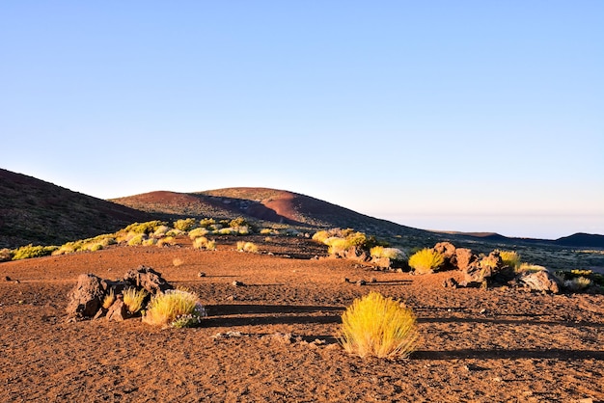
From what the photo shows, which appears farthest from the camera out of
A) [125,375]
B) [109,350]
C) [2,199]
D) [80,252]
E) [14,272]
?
[2,199]

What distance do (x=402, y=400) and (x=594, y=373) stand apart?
291cm

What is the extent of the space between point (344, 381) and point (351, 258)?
1506 centimetres

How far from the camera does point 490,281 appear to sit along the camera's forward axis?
15.0 m

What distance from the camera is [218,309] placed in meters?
11.3

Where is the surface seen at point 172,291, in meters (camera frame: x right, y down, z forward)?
(-2.62, 1.82, 10.46)

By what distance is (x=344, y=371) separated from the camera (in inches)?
262

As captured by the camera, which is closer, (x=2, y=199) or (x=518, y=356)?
(x=518, y=356)

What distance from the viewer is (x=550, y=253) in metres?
52.2

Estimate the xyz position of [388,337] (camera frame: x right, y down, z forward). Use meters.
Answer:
(1.20, 1.89, 7.18)

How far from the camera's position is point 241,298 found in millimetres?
12695

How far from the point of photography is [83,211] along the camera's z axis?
5478 centimetres

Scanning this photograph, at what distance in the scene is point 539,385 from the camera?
242 inches

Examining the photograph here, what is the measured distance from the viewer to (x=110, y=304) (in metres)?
10.9

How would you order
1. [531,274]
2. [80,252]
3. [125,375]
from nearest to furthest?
[125,375]
[531,274]
[80,252]

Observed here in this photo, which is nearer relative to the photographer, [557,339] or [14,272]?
[557,339]

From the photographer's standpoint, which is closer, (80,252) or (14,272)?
(14,272)

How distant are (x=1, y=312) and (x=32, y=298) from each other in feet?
6.57

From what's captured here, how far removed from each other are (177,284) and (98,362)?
23.5ft

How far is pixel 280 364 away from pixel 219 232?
2543cm

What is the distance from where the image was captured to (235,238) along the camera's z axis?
97.7 feet

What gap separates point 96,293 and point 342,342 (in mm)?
5759

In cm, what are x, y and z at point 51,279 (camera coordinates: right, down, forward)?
(-865, 268, 1789)
